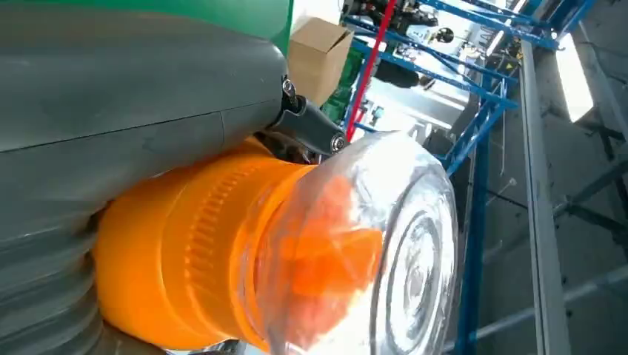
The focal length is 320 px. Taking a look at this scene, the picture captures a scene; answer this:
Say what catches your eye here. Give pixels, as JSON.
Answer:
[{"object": "clear cap", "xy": [371, 245]}]

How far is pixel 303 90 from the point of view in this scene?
0.95 metres
